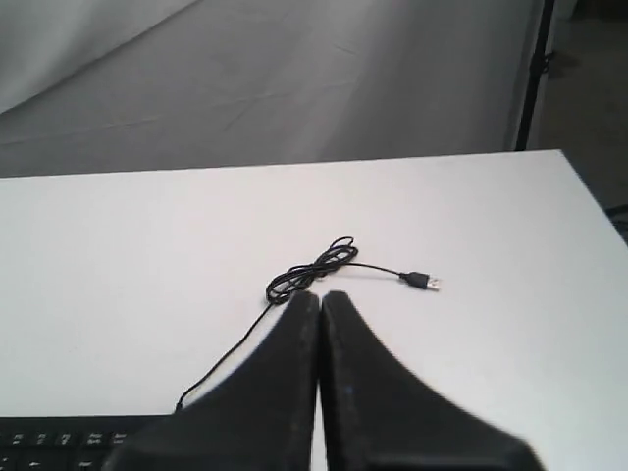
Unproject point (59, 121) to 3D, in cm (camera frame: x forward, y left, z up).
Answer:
(115.3, 59.9, 22.6)

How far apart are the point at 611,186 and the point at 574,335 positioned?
1.701m

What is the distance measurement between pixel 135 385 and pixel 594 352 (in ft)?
1.296

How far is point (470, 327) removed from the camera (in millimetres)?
446

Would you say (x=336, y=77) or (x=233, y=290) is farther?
(x=336, y=77)

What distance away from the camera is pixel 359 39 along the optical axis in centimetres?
107.2

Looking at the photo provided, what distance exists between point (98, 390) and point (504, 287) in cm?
38.9

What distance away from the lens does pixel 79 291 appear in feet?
1.708

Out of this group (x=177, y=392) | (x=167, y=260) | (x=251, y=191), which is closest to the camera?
(x=177, y=392)

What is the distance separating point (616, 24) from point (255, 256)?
3.539 m

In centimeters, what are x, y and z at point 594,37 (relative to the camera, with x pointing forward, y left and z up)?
(300.1, -172.7, 110.1)

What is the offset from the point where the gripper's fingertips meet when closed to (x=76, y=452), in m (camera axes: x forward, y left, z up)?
(0.237, 0.175, -0.139)

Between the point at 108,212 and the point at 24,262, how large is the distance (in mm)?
111

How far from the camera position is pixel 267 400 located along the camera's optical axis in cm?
6.7

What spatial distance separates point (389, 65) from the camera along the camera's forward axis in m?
1.111

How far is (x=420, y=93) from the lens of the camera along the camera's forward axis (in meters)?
1.156

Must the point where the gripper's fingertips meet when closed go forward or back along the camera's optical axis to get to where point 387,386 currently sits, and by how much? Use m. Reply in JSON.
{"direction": "back", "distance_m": 0.047}

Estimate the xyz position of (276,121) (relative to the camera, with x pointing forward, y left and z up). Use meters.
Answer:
(1.185, 0.090, 0.234)

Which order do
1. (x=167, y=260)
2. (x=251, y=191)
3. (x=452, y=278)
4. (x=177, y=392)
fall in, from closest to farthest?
(x=177, y=392)
(x=452, y=278)
(x=167, y=260)
(x=251, y=191)

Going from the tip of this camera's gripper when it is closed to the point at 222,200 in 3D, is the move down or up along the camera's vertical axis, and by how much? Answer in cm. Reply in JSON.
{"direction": "up", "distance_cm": 5.5}

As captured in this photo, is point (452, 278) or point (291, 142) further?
point (291, 142)

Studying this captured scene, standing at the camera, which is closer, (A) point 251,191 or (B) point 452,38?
(A) point 251,191

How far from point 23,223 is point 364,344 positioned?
65.8 cm

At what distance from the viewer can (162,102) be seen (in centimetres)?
114.0

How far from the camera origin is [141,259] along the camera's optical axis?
55.2 centimetres

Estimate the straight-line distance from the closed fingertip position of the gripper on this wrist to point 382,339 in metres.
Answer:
0.338

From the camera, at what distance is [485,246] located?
527 mm
